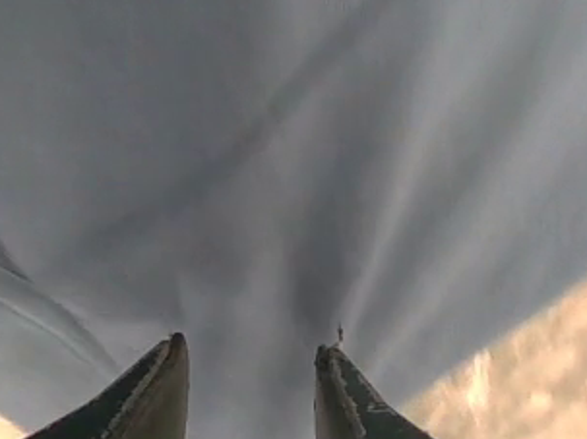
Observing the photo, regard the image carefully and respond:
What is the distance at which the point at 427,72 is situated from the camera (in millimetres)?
154

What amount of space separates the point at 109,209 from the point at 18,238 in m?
0.019

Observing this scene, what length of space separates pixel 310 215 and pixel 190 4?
54mm

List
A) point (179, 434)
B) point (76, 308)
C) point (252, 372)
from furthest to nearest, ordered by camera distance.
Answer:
point (252, 372) > point (76, 308) > point (179, 434)

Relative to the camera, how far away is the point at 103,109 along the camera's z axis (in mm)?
139

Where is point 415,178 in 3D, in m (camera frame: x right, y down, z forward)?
(0.027, -0.009, 0.168)

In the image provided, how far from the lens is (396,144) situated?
0.530 feet

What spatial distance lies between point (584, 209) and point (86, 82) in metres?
0.122

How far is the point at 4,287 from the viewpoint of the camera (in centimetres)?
15.4

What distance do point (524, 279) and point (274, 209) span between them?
7.5 centimetres

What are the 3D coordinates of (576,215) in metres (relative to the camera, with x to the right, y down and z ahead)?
(0.070, -0.001, 0.188)

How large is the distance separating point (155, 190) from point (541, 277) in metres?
0.105

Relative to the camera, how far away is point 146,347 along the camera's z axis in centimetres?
17.5

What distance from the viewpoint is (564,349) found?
8.66 inches

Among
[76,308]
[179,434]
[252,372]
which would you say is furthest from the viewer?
[252,372]

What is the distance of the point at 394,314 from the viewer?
0.191 metres

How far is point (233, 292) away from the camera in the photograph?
6.81 inches

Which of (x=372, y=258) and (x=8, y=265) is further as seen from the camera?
(x=372, y=258)

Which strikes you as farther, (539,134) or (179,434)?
(539,134)

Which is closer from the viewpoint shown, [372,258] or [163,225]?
[163,225]

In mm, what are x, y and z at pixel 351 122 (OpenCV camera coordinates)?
(12, -19, 155)

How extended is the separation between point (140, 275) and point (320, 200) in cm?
4.2

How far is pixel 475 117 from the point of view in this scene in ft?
0.535
